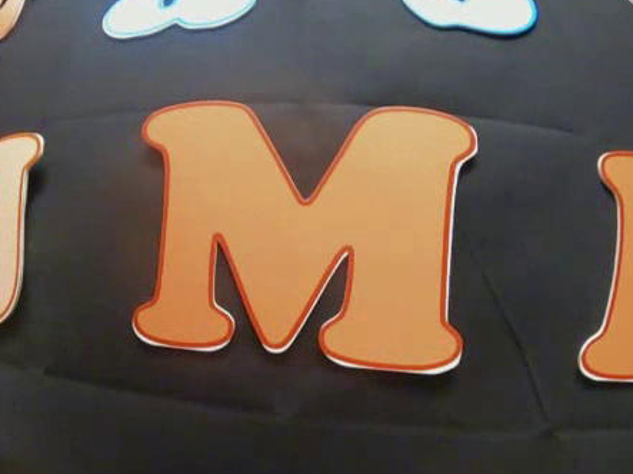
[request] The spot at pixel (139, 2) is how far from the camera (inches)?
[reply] The camera is 22.0 in from the spot at pixel (139, 2).
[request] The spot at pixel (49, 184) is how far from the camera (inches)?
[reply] The camera is 19.9 in from the spot at pixel (49, 184).
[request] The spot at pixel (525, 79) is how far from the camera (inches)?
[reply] The camera is 18.8 in from the spot at pixel (525, 79).
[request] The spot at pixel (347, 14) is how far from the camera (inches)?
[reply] The camera is 20.1 in from the spot at pixel (347, 14).
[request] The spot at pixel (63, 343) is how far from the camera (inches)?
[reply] The camera is 19.3 in from the spot at pixel (63, 343).
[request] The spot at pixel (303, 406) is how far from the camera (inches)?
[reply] The camera is 18.4 in from the spot at pixel (303, 406).
